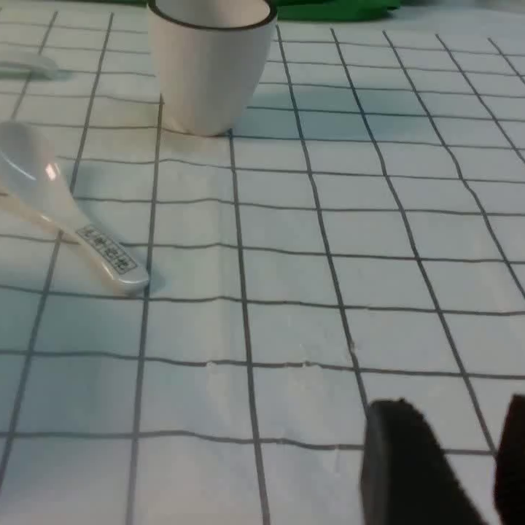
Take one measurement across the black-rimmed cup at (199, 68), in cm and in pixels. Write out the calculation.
Real span ≈ 6.6 cm
Endpoints: (154, 68), (264, 68)
Span in the image = 264 - 154 = 110 px
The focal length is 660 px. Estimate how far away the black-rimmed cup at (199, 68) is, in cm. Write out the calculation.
Distance from the camera = focal length × real span / span in the image = 660 × 6.6 / 110 = 39.6 cm
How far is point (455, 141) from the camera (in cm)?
44.0
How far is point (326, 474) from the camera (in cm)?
24.7
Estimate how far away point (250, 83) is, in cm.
39.9
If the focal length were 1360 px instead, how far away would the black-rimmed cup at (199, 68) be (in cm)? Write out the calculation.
Distance from the camera = focal length × real span / span in the image = 1360 × 6.6 / 110 = 81.6 cm
